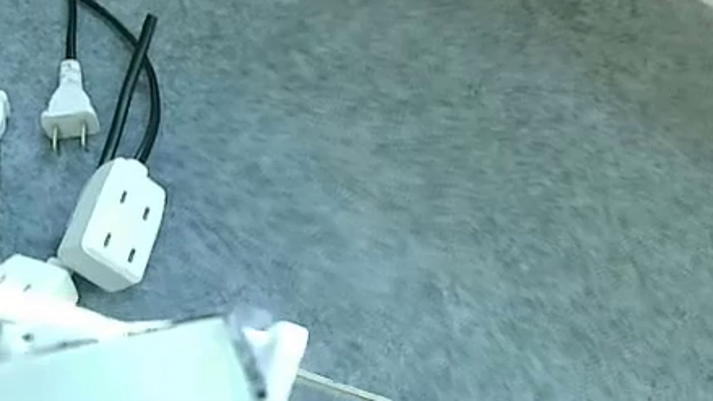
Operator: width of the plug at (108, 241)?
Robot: 4 cm
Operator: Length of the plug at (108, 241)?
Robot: 5 cm
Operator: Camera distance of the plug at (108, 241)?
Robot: 30 cm
